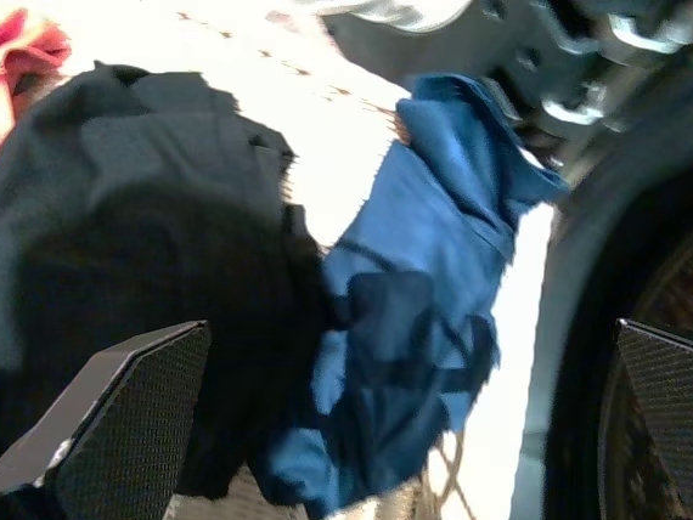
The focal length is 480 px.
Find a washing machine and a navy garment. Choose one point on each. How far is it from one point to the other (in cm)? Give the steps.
Washing machine: pixel (664, 401), depth ≈ 9.1 cm
Navy garment: pixel (410, 339), depth ≈ 25.9 cm
Gap across the image ≈ 3.5 cm
Depth gap = 25.9 - 9.1 = 16.8 cm
Total distance = sqrt(gap across the image^2 + depth gap^2) = sqrt(3.5^2 + 16.8^2) = 17.2 cm
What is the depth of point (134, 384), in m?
0.079
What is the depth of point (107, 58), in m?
0.269
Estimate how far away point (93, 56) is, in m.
0.271
